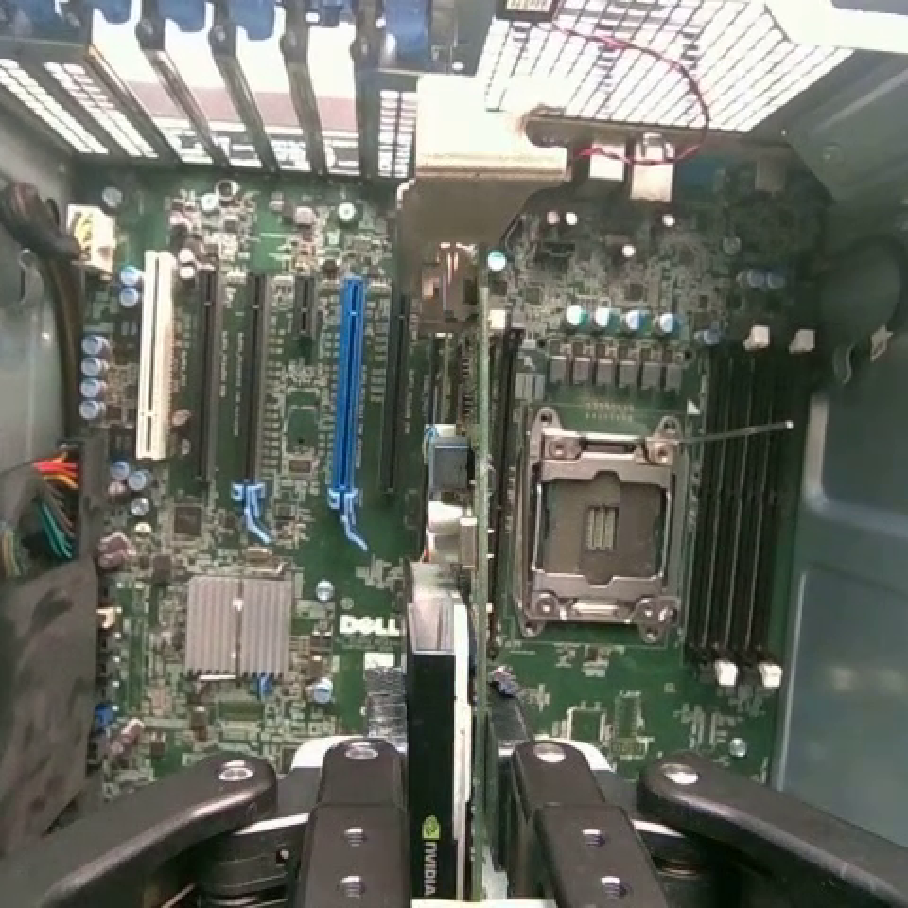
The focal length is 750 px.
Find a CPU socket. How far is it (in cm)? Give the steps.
Pixel: (594, 492)
Edges: (597, 434), (597, 623)
Apparent size = 623 − 434 = 189 px
Actual size ≈ 8.4 cm
Distance = focal length × actual size / apparent size = 750 × 8.4 / 189 = 33.3 cm
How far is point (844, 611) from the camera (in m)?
0.303
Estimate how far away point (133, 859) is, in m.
0.081
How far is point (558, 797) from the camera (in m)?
0.094
